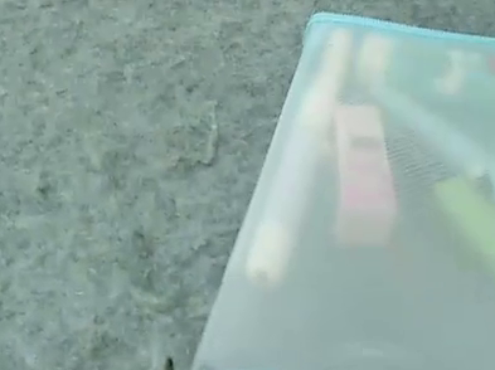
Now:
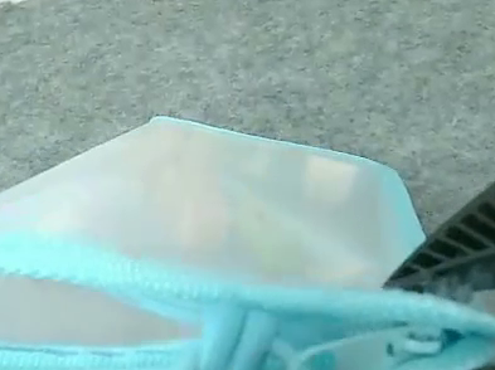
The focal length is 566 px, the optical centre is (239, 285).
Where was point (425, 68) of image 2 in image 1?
out of view
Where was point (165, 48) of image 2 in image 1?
out of view
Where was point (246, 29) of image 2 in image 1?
out of view
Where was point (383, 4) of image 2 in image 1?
out of view
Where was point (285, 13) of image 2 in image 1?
out of view
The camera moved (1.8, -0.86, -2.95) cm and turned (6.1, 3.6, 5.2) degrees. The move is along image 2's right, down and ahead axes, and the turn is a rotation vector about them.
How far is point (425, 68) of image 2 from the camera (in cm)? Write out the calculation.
Same point in image 1: out of view, so can't triangulate
Estimated depth ≈ 27.5 cm
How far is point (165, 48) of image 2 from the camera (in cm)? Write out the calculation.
Same point in image 1: out of view, so can't triangulate
Estimated depth ≈ 30.5 cm
